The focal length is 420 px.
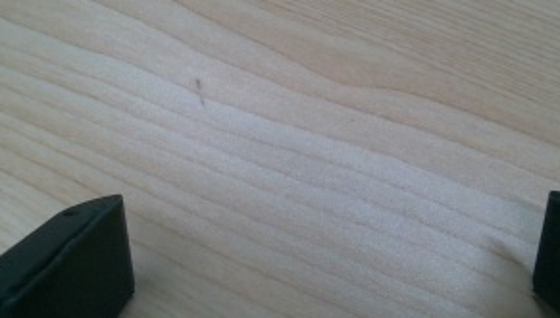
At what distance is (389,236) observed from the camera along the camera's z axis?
108 millimetres

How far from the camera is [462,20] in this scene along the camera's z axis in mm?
136

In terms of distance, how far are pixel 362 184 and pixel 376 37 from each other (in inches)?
1.97

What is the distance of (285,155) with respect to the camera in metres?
0.12

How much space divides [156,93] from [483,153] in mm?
96

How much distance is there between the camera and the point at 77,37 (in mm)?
137

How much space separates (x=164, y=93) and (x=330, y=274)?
2.78 inches

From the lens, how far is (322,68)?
12.8cm

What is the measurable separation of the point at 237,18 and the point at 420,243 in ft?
0.30

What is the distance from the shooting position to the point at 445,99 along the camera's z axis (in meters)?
0.12

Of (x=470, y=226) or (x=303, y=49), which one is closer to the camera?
(x=470, y=226)

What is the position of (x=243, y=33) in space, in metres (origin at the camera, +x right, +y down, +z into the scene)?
(-0.011, -0.040, 0.136)

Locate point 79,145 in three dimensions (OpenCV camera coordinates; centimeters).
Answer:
(-5.6, -0.4, 11.9)

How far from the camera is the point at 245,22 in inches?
5.44

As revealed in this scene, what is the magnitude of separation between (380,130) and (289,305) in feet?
0.18

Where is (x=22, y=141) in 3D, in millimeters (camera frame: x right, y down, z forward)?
(-72, -5, 120)

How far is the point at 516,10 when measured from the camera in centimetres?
13.7

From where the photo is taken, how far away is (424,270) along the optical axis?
104 mm

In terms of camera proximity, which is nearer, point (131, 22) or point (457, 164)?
point (457, 164)

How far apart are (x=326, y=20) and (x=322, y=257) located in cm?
7.7
